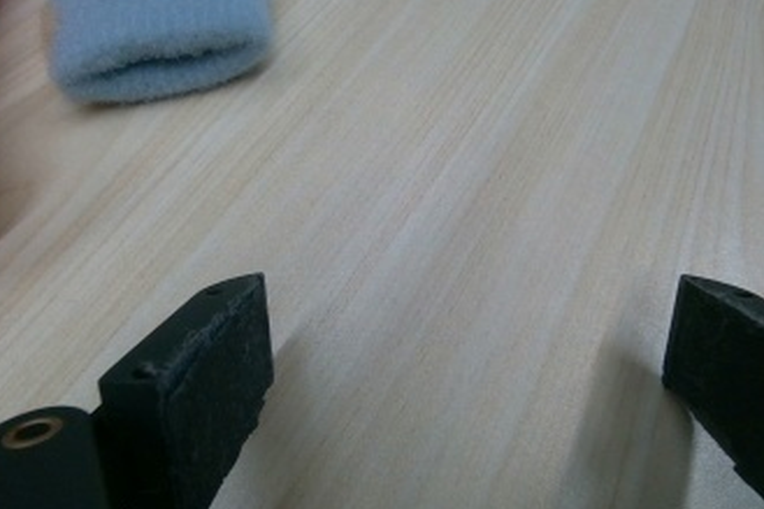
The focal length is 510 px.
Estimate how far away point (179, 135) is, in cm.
13.5
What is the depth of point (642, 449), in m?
0.098
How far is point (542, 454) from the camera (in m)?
0.098
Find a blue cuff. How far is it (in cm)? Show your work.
Position in the image: (147, 45)
Edge pixels: (54, 47), (265, 47)
Apparent size = 265 − 54 = 211 px
Real size ≈ 5.3 cm
Depth = focal length × real size ÷ apparent size = 510 × 5.3 ÷ 211 = 12.8 cm
